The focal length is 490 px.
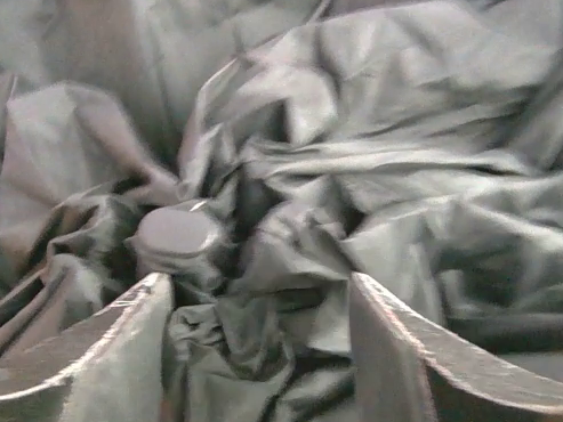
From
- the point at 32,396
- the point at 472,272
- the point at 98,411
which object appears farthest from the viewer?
the point at 472,272

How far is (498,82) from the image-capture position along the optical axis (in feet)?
0.695

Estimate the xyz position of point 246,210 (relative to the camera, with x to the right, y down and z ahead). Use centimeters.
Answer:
(-1.3, 0.0, 17.9)

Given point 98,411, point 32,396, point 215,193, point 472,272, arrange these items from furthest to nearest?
point 472,272
point 215,193
point 98,411
point 32,396

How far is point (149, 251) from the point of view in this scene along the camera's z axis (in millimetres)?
149

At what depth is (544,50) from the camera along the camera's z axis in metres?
0.214

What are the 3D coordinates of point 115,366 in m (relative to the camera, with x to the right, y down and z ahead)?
(-0.031, 0.029, 0.089)

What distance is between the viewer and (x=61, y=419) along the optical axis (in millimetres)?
64

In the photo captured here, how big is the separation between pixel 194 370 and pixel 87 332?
0.063 m

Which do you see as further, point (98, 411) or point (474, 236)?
point (474, 236)

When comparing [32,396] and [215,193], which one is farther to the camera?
[215,193]

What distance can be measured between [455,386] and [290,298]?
0.101 metres

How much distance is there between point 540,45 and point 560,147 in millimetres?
45

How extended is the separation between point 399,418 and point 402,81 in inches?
5.89

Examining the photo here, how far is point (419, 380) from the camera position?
84 millimetres

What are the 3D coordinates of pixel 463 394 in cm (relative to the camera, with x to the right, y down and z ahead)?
(2.4, 2.5, 6.7)

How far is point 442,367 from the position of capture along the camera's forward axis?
0.080 meters

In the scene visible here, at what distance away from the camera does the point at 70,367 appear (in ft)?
0.246

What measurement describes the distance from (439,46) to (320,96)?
5.8 centimetres

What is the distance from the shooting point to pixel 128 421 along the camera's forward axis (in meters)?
0.098

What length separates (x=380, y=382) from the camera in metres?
0.109

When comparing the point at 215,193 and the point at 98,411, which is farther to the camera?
the point at 215,193

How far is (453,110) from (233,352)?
139mm
